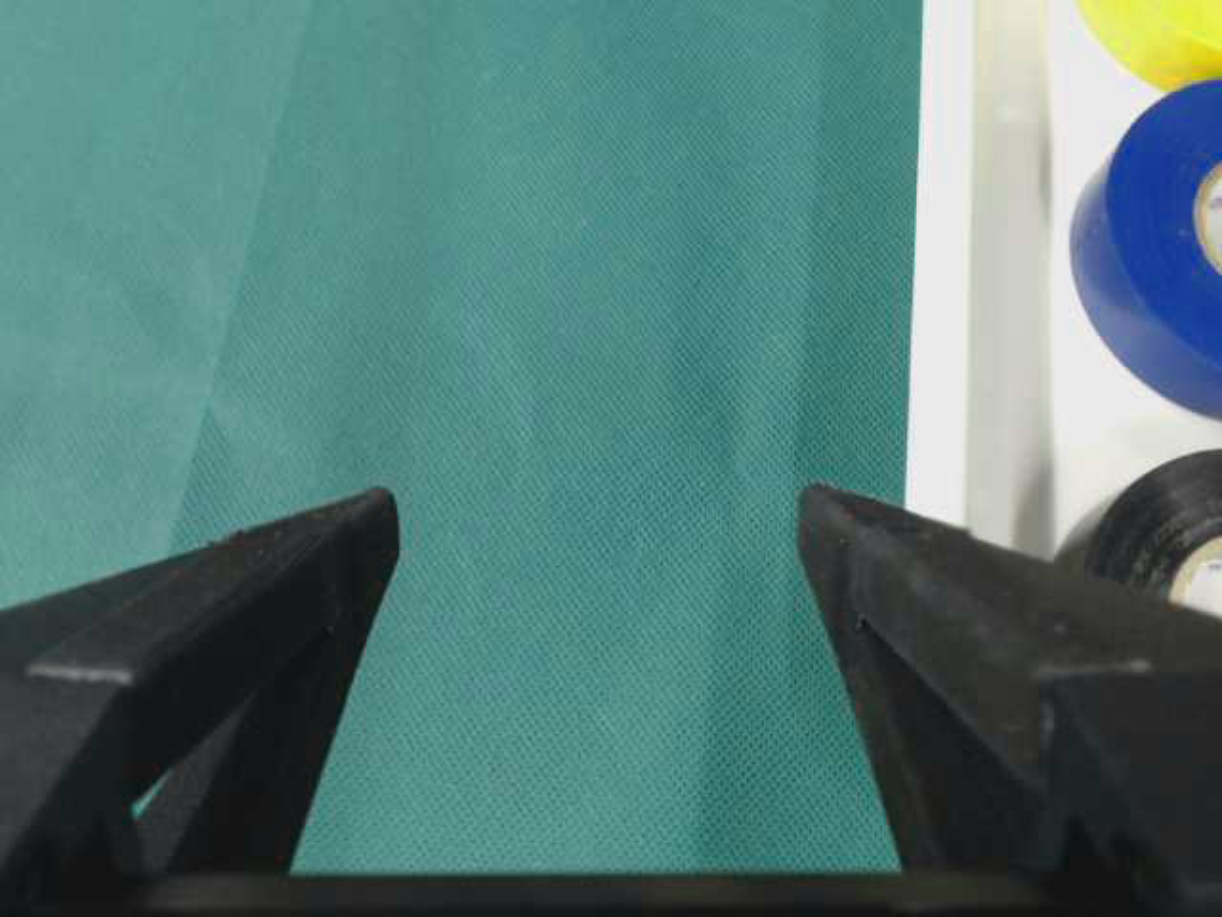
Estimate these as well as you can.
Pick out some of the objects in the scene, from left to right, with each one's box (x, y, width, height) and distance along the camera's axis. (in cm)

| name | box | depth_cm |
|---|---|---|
| white box | [907, 0, 315, 556] | 25.9 |
| black tape roll | [1064, 451, 158, 151] | 23.4 |
| blue tape roll | [1071, 80, 151, 336] | 24.9 |

